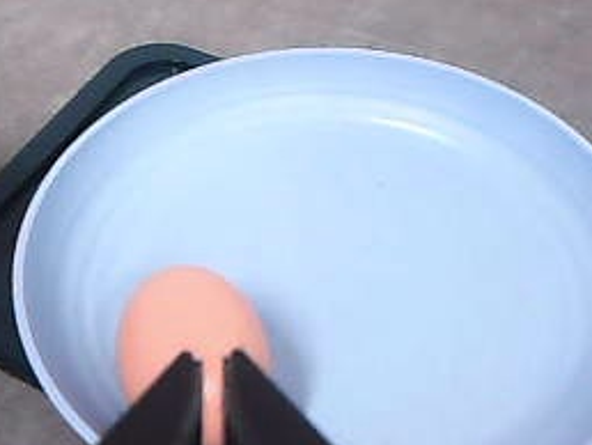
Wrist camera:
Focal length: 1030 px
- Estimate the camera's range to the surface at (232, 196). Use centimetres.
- 37.3 cm
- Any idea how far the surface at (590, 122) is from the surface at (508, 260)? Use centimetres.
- 9.1 cm
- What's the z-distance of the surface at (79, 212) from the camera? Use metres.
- 0.351 m
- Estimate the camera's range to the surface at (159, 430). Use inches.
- 4.0 in
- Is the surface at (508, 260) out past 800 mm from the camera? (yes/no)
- no
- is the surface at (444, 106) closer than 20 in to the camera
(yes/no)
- yes
